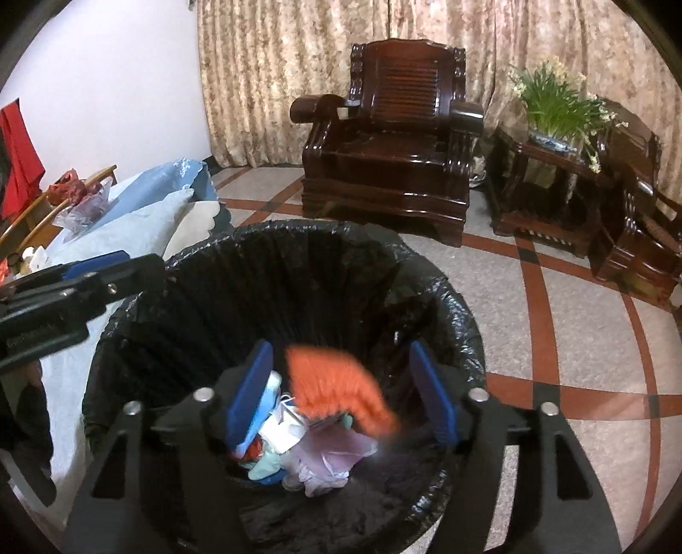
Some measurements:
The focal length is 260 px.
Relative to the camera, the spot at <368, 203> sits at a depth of 44.3 inches.
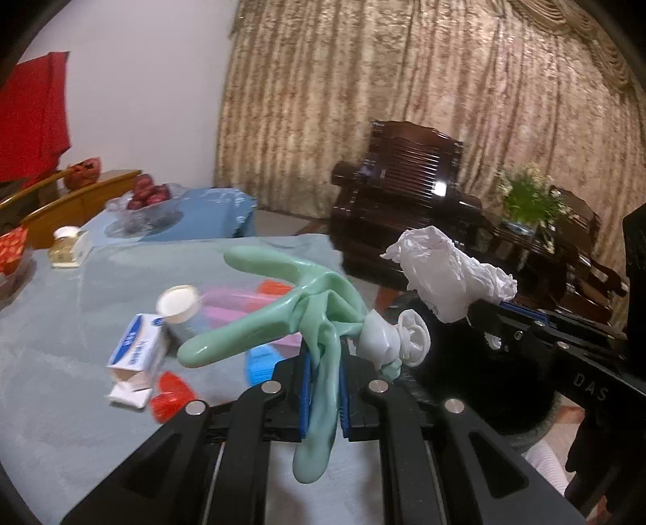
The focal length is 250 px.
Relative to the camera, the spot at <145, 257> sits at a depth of 16.3 inches.
